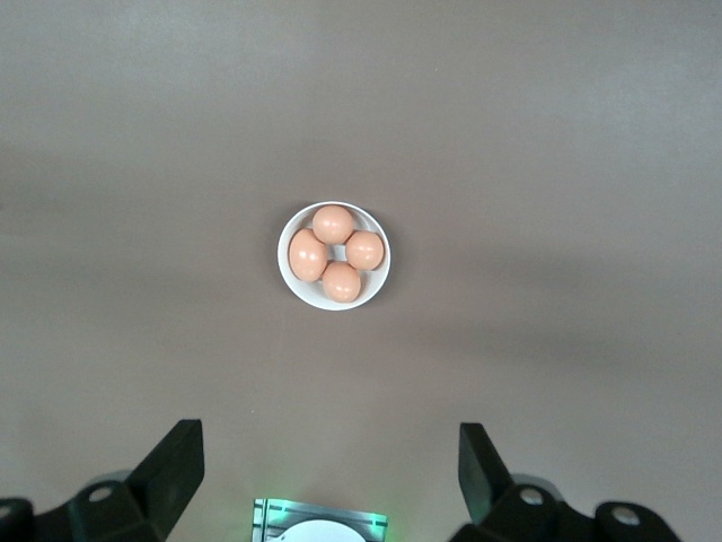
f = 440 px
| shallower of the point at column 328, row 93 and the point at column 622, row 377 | the point at column 328, row 93 |
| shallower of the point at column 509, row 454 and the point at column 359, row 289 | the point at column 359, row 289 |
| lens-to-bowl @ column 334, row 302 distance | 48.6 centimeters |
